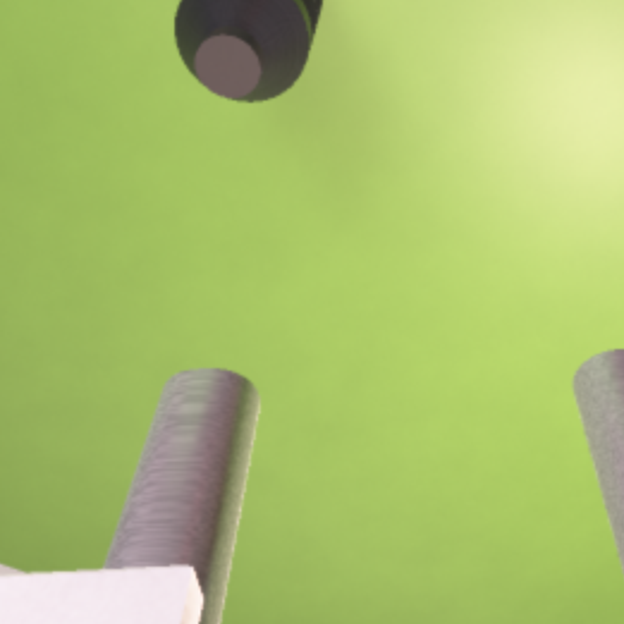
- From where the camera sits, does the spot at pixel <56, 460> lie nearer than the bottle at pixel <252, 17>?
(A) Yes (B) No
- (B)
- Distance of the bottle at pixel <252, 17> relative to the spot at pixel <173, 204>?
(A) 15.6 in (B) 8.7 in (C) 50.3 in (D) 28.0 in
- (B)
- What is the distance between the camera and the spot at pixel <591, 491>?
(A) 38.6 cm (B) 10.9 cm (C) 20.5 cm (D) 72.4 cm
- (D)
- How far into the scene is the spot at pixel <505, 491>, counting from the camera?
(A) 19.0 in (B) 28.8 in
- (B)
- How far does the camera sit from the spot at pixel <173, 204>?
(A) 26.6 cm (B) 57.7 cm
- (B)
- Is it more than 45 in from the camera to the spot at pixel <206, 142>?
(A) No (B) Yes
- (A)
